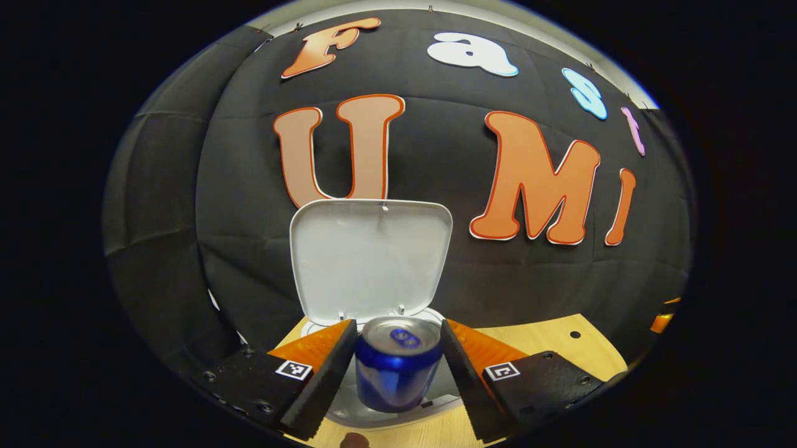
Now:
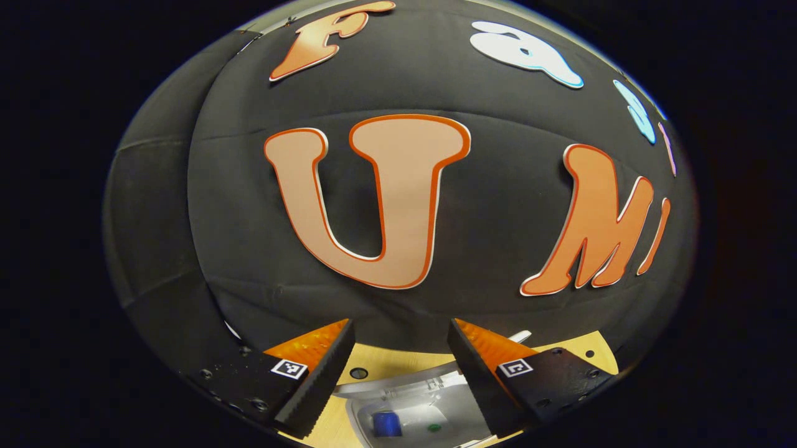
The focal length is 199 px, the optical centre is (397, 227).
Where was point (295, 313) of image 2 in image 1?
[275, 270]
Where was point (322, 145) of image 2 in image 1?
[318, 116]
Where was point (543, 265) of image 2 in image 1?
[485, 205]
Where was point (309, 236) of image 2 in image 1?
[296, 188]
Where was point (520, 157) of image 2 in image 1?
[451, 122]
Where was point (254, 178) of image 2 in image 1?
[260, 147]
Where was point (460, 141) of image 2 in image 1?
[398, 105]
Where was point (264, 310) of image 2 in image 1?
[248, 269]
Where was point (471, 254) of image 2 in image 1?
[420, 193]
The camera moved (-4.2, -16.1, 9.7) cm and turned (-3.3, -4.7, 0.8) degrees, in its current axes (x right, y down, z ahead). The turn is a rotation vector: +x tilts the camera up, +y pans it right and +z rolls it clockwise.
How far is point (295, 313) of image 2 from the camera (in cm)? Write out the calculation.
Match in image 1: (275, 270)
Lens distortion: too large to triangulate
Estimated depth ~ 48.4 cm
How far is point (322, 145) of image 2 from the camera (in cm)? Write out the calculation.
Match in image 1: (318, 116)
Lens distortion: too large to triangulate
Estimated depth ~ 26.9 cm
